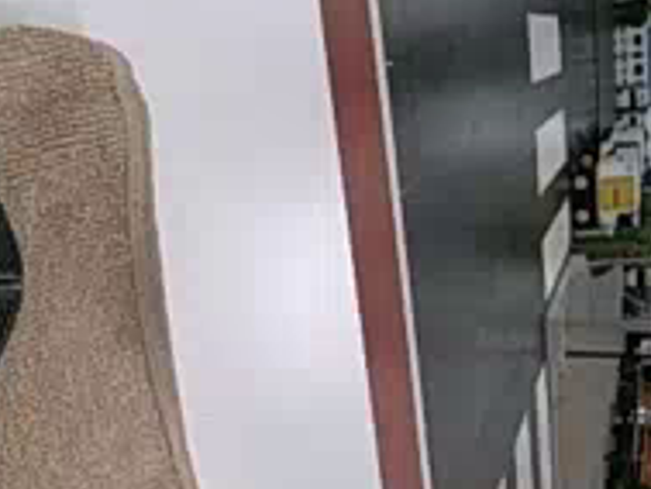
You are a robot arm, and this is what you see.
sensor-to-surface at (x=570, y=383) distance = 7.43 m.
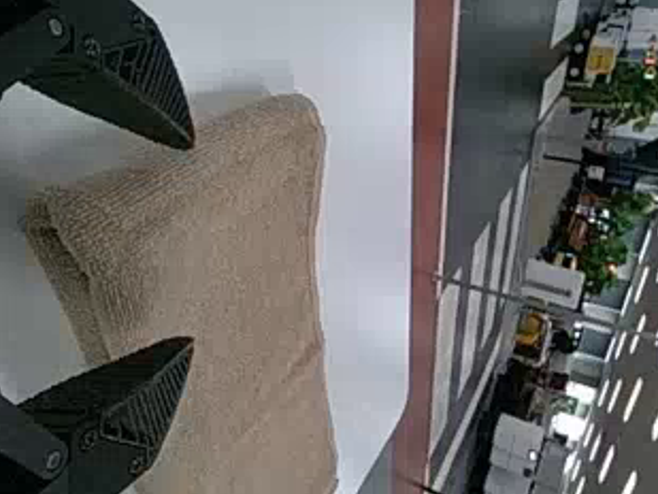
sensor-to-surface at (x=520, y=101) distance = 4.86 m.
